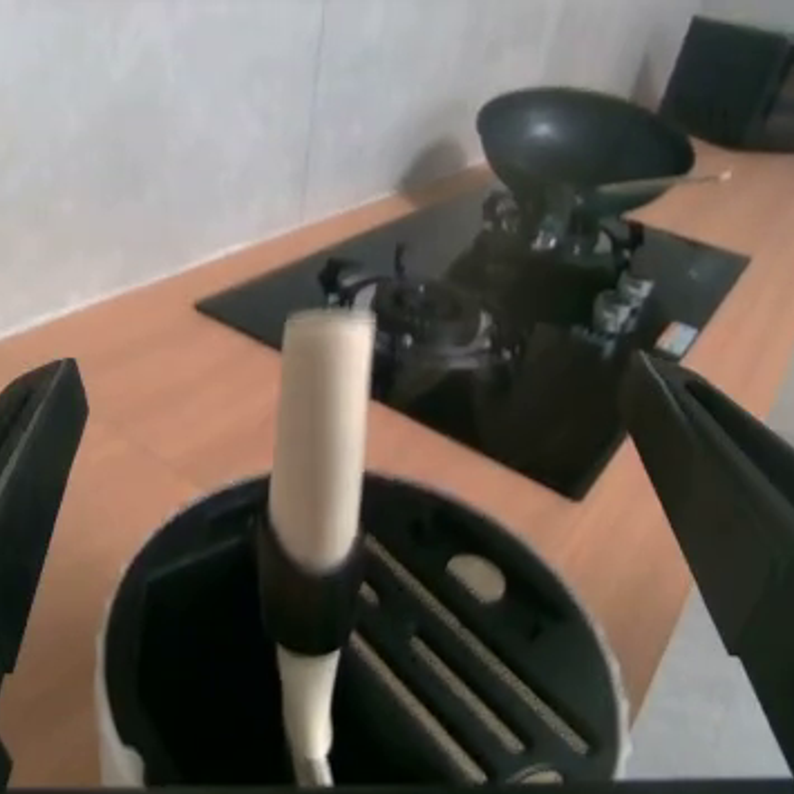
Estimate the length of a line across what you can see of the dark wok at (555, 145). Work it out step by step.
Real size: about 27.1 cm
Edge pixels: (481, 135), (691, 166)
Size in the image = sqrt((691 - 481)^2 + (166 - 135)^2) = 212 px
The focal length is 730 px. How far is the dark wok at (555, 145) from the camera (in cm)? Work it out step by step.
Depth = focal length * real size / size in the image = 730 * 27.1 / 212 = 93.3 cm
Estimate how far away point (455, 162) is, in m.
1.145
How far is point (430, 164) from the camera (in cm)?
108.9
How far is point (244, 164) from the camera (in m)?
0.801
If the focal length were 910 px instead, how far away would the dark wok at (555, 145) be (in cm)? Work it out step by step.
Depth = focal length * real size / size in the image = 910 * 27.1 / 212 = 116.3 cm
